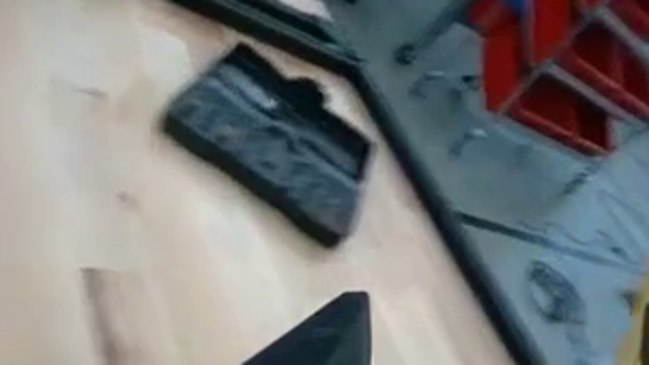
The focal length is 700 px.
Estimate the extra distance from the camera to the spot at (538, 140) compared with the spot at (63, 48). Tell me briefly.

About 2.89 m.

Estimate the extra distance from the camera to the spot at (398, 18) compared with the spot at (566, 76). Tell me briefly.

About 0.96 m.

Estimate the extra distance from the camera to the spot at (555, 194) compared with the spot at (594, 357). Tell me briefly.

About 1.19 m.

Please report the distance between the lens and the spot at (435, 89). Tell me briefly.

Estimated at 3.58 m.

Give an estimate of the distance between the spot at (566, 76) and the spot at (538, 140). Tell me briefly.

About 0.40 m, straight-line.

